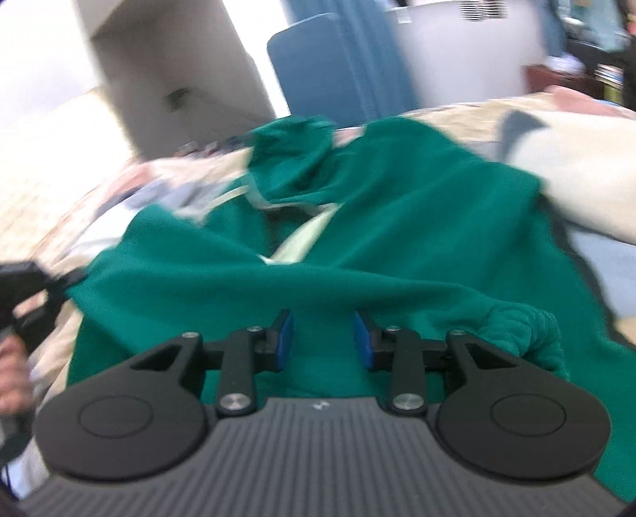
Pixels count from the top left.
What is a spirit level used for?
It is used to check whether a surface is perfectly horizontal or vertical.
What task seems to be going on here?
A green garment laid out on a bed seems to be being handled, perhaps to fold it.
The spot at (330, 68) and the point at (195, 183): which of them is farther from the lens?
the spot at (330, 68)
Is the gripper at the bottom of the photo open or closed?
Open
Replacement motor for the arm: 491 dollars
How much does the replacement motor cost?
491 dollars
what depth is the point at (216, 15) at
94.8 centimeters
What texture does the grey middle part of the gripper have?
Fine parallel ridges
